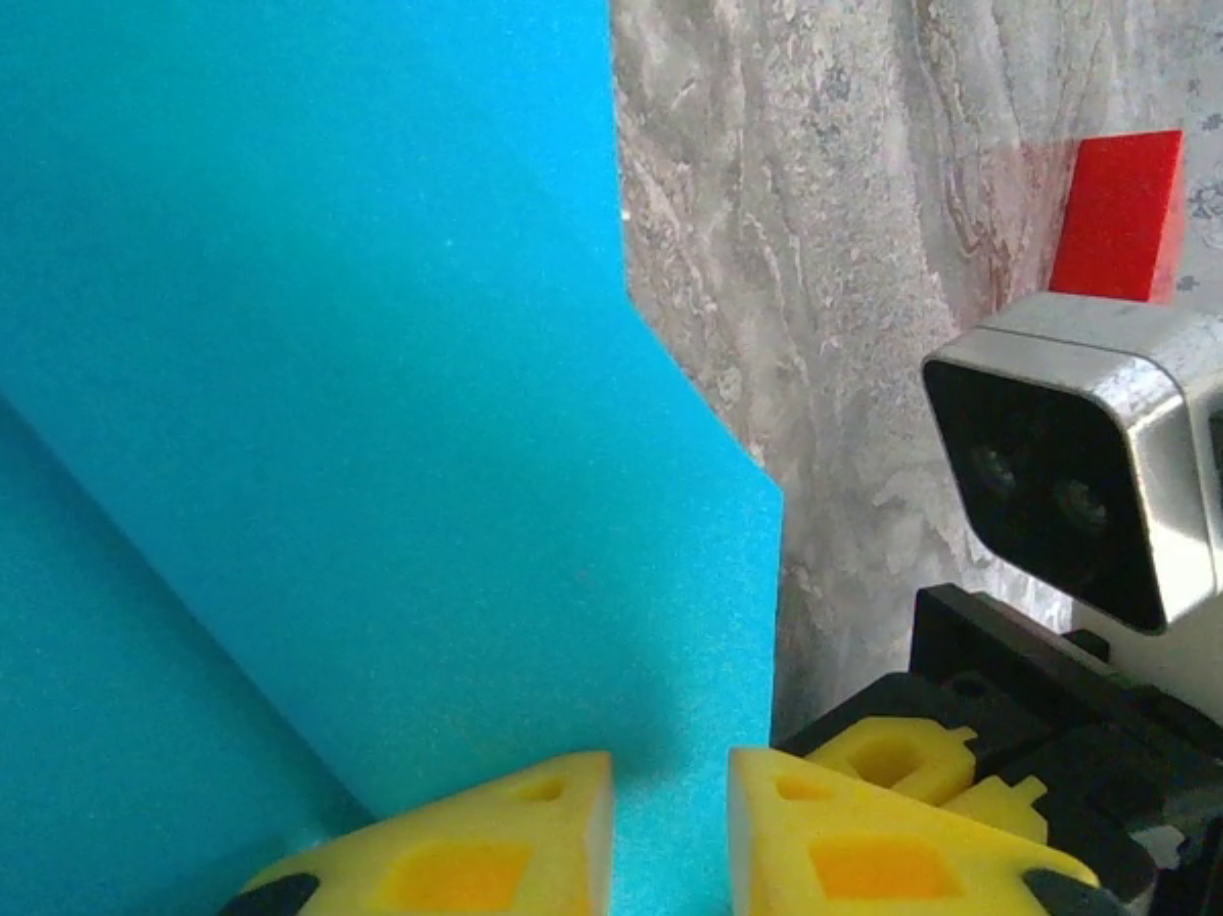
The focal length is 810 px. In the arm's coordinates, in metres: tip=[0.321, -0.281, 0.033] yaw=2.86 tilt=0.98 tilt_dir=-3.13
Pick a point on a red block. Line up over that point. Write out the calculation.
Red block: pixel (1123, 225)
Spot straight below the gripper: (628, 779)
Error right in the image ≈ 0.263 m
Error up in the image ≈ 0.085 m
Image right, in the arm's axes = (cos(yaw), sin(yaw)) = (cos(2.86), sin(2.86)) = (-0.961, 0.278)
Image up, in the arm's axes = (-sin(yaw), cos(yaw)) = (-0.278, -0.961)
Move = error right × image right + error up × image up = 0.263 × (-0.961, 0.278) + 0.085 × (-0.278, -0.961) = (-0.276, -0.009) m
New position = tip + move = (0.321, -0.281) + (-0.276, -0.009) = (0.045, -0.290) m
Length of the move = √((-0.276)² + (-0.009)²) = 0.276 m
Lined up before the move (within 0.02 m)? 0.276 ≥ 0.02, so no
